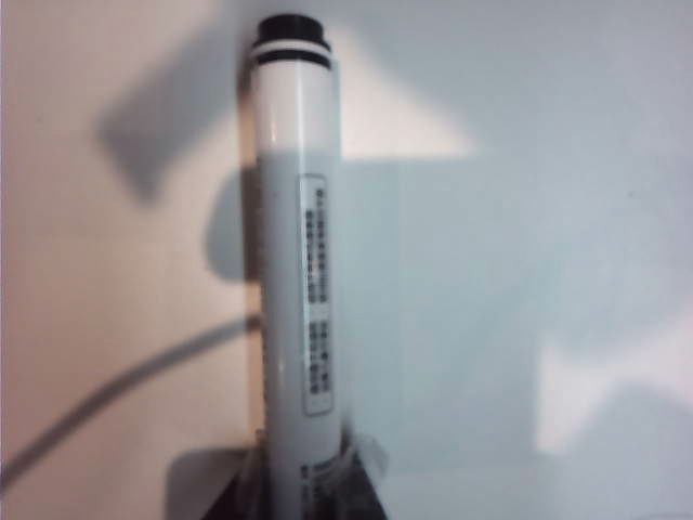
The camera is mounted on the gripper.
The surface at (651, 405) sits 100 mm from the camera.
The picture puts the surface at (51, 385) at a depth of 99 mm.
Along the camera's viewing axis, the surface at (587, 90) is 98 mm out.
